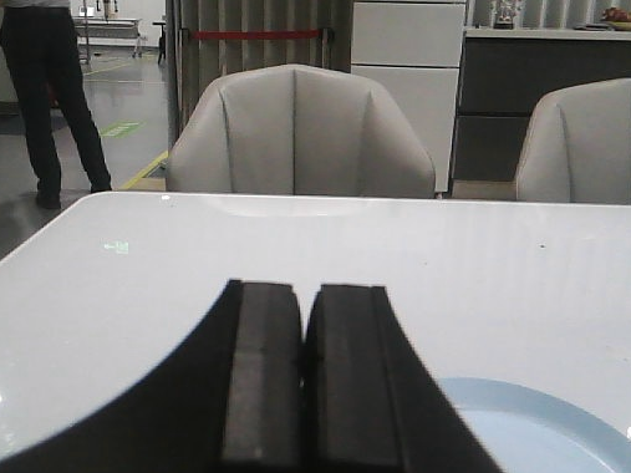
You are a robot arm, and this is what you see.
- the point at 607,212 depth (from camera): 91 cm
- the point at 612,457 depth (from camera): 41 cm
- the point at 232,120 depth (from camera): 114 cm
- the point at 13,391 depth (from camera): 46 cm
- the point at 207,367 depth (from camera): 9 cm
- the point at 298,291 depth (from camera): 63 cm
